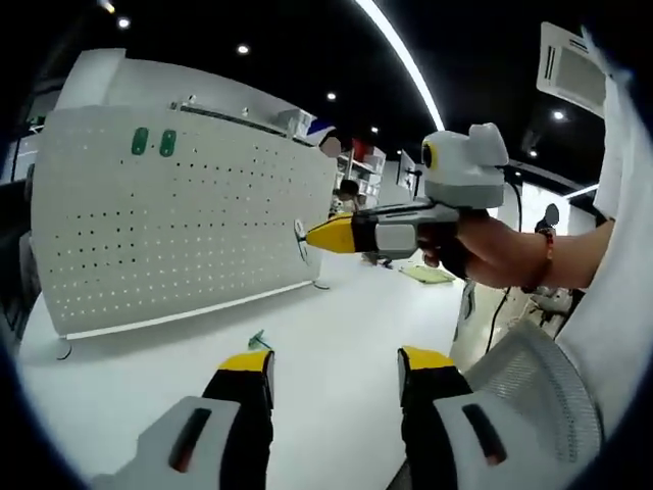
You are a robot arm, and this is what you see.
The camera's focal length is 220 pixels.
<question>How far is the point at (254, 153) from where the picture was taken (centimetres)? Round it. Digits only.</question>
<answer>38</answer>
<question>Need depth of the white perforated mounting plate at (173, 218) from the camera. [centimetres] Round it. Digits only.</question>
<answer>29</answer>
<question>Straight-line distance, the point at (254, 153) to the white perforated mounting plate at (173, 218) (centimetres)? Round it. Digits only.</question>
<answer>20</answer>
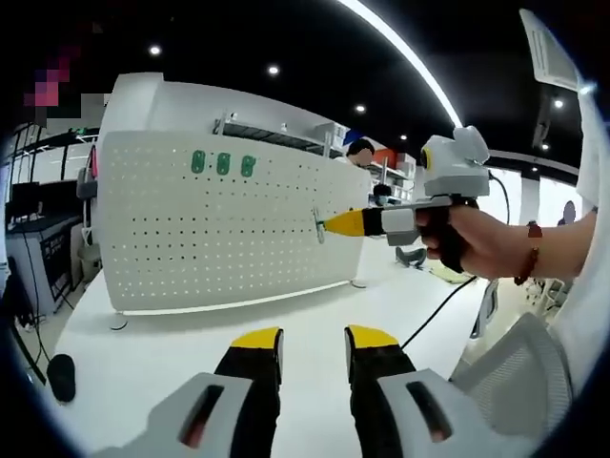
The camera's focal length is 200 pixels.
<question>How far is the point at (311, 190) from where the picture was taken (centimetres)? Round it. Digits only.</question>
<answer>49</answer>
<question>Need depth of the white pegboard at (210, 224) from the camera. [centimetres] Round it. Digits only.</question>
<answer>37</answer>
<question>Straight-line distance, the white table at (191, 353) to the point at (389, 268) (centimetres)? Round it. Digits only.</question>
<answer>80</answer>
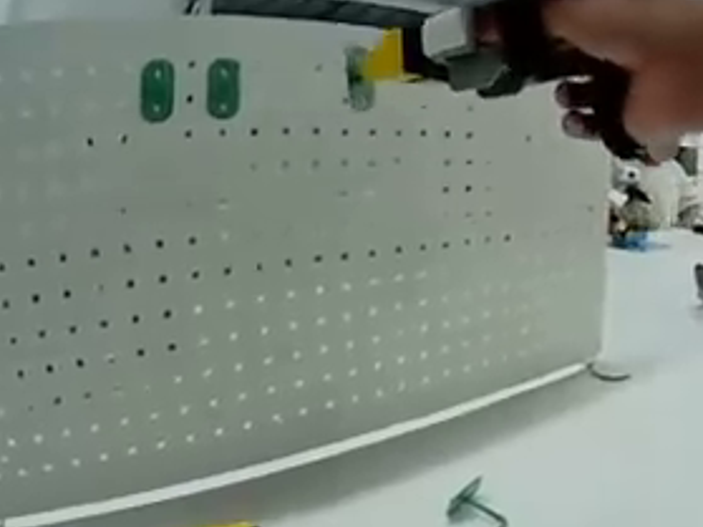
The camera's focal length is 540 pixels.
<question>How far is the point at (162, 278) from where the picture was taken (centimetres)? Round it. Digits only.</question>
<answer>39</answer>
<question>Need depth of the loose green hook at (477, 505) from the camera. [centimetres] Round it. Digits only.</question>
<answer>36</answer>
<question>Straight-line distance, the point at (86, 142) to the point at (333, 162) (centimetres)? Round it. Digits only.</question>
<answer>20</answer>
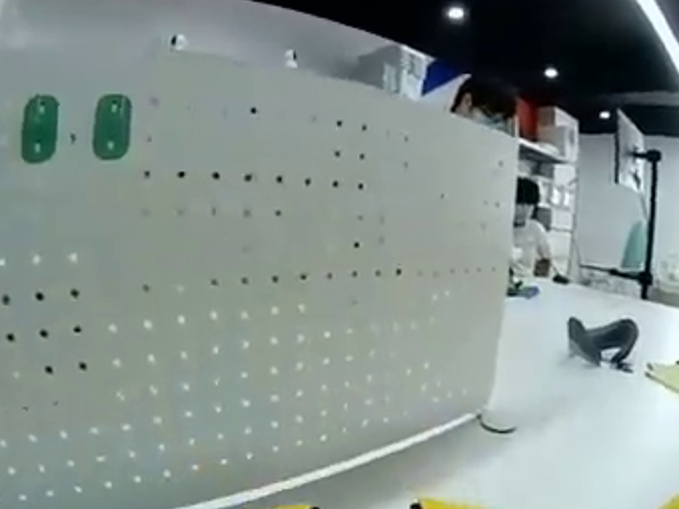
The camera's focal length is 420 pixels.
<question>How far is the pegboard at (166, 318) from where the picture was taken (centimetres)? Round it. Digits only.</question>
<answer>28</answer>
<question>Need depth of the point at (556, 82) from the camera. [centimetres] Round it. Digits only.</question>
<answer>416</answer>
<question>Straight-line distance, the point at (556, 82) to the point at (460, 316) (centimetres)? Round it. Digits only.</question>
<answer>486</answer>
